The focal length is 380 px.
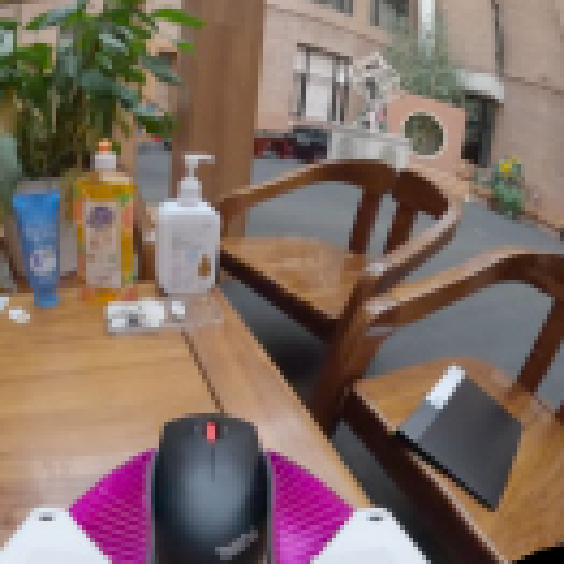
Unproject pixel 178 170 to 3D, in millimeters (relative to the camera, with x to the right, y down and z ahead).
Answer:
(-458, -528, 1651)

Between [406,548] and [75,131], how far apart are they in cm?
94.5

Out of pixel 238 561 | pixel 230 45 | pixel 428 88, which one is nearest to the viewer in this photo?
pixel 238 561

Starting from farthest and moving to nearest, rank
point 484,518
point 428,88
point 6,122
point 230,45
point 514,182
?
point 428,88 > point 514,182 > point 230,45 > point 6,122 > point 484,518

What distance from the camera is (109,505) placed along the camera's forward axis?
9.2 cm

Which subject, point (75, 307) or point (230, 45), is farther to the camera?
point (230, 45)

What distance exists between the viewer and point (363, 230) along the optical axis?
4.739 feet

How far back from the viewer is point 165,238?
497mm

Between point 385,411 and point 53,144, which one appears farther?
point 53,144

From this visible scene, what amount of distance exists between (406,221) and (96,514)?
4.453 feet

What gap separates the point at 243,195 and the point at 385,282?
63.6cm

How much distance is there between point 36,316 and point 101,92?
0.50 meters

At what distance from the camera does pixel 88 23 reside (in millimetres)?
614

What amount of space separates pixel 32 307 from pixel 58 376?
0.17m

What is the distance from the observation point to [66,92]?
618 mm

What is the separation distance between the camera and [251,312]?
1765 millimetres

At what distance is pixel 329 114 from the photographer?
24.735 ft

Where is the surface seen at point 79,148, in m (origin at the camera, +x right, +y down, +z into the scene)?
(-0.466, -0.336, 0.771)

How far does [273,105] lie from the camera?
6812 millimetres

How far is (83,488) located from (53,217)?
349mm

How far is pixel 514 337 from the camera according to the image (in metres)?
2.02

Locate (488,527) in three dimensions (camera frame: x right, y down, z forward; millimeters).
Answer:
(343, 349, 409)
